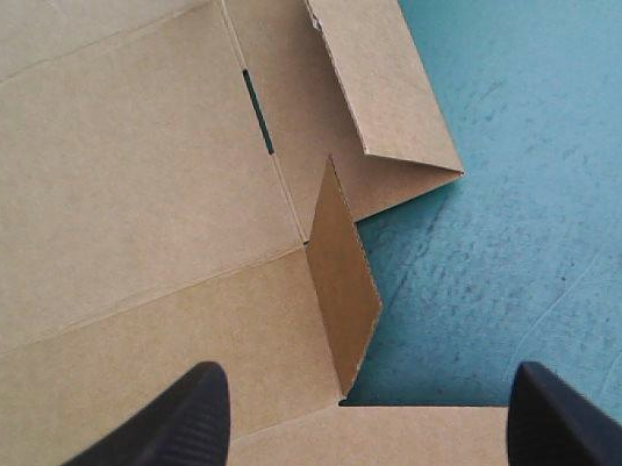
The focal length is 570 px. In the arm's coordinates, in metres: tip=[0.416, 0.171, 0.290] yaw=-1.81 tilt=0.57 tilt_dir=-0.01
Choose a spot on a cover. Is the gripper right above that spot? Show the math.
Cover: at (398, 99)
Where the gripper would land: (411, 378)
Gap right in the picture ≈ -0.003 m
Gap up in the picture ≈ 0.135 m
Picture right, in the arm's axes = (cos(yaw), sin(yaw)) = (cos(-1.81), sin(-1.81)) = (-0.237, -0.972)
Picture up, in the arm's axes = (-sin(yaw), cos(yaw)) = (0.972, -0.237)
Move = gap right × picture right + gap up × picture up = -0.003 × (-0.237, -0.972) + 0.135 × (0.972, -0.237) = (0.132, -0.029) m
Target = tip + move = (0.416, 0.171) + (0.132, -0.029) = (0.548, 0.142) m
Distance to move = √(0.132² + (-0.029)²) = 0.135 m
Lined up (within 0.02 m)? 0.135 ≥ 0.02, so no
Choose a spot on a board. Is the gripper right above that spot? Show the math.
Board: at (127, 173)
Where the gripper would land: (411, 378)
Gap right in the picture ≈ -0.178 m
Gap up in the picture ≈ 0.123 m
Picture right, in the arm's axes = (cos(yaw), sin(yaw)) = (cos(-1.81), sin(-1.81)) = (-0.237, -0.972)
Picture up, in the arm's axes = (-sin(yaw), cos(yaw)) = (0.972, -0.237)
Move = gap right × picture right + gap up × picture up = -0.178 × (-0.237, -0.972) + 0.123 × (0.972, -0.237) = (0.162, 0.144) m
Target = tip + move = (0.416, 0.171) + (0.162, 0.144) = (0.578, 0.315) m
Distance to move = √(0.162² + 0.144²) = 0.217 m
Lined up (within 0.02 m)? 0.217 ≥ 0.02, so no
